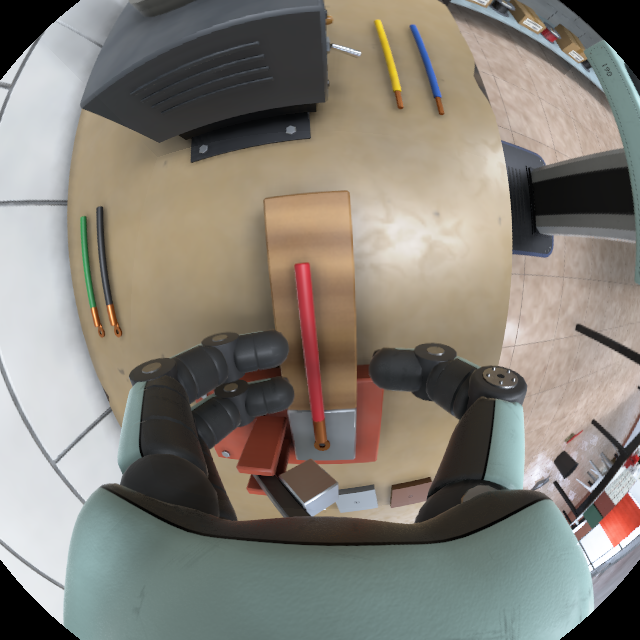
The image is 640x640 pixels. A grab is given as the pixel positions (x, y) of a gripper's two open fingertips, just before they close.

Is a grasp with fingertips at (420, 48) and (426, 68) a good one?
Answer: No

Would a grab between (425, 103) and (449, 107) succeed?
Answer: No

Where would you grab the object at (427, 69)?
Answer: [[414, 62], [437, 67]]

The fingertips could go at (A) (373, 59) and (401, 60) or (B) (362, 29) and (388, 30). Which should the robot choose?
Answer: A

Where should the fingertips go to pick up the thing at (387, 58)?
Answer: [[375, 58], [399, 60]]

